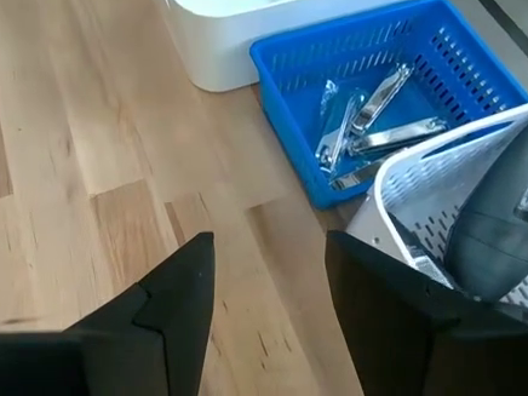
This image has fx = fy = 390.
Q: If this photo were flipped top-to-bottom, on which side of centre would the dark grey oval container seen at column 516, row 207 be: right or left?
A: right
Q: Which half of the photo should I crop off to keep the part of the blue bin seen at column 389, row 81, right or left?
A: left
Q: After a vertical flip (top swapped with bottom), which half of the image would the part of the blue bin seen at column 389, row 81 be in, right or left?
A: right
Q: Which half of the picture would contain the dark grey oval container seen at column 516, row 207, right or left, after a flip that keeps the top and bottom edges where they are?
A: left
